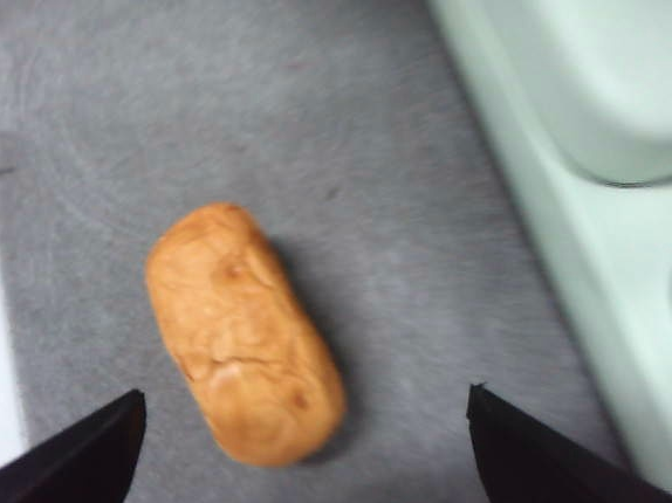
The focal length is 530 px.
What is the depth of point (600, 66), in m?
0.158
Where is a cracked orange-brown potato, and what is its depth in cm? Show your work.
Position in the image: (245, 333)
Edge pixels: (179, 220), (305, 457)
Size in the image = sqrt((305 - 179)^2 + (457 - 220)^2) = 268 px
Physical size ≈ 9.1 cm
Distance from the camera = focal length * physical size / size in the image = 530 * 9.1 / 268 = 18.0 cm
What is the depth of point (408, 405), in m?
0.209
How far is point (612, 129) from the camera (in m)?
0.160
